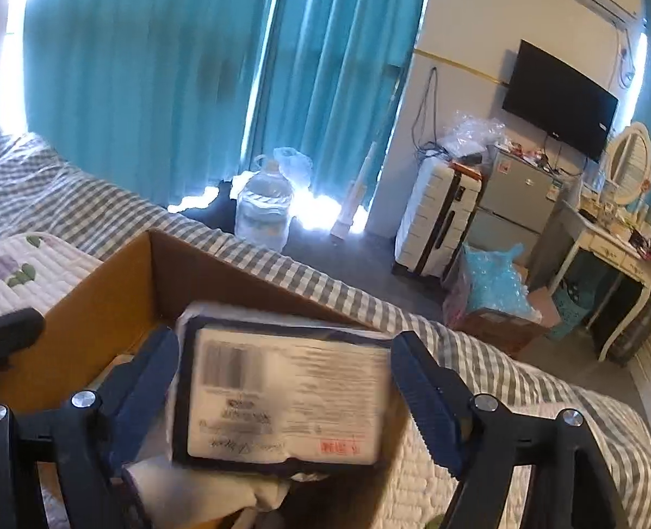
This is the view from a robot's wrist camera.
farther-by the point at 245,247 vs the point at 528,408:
0.11 m
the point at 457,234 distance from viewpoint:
1.56 m
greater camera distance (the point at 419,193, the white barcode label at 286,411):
The point at 419,193
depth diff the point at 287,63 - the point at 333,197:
-0.36 m
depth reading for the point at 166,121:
1.29 m
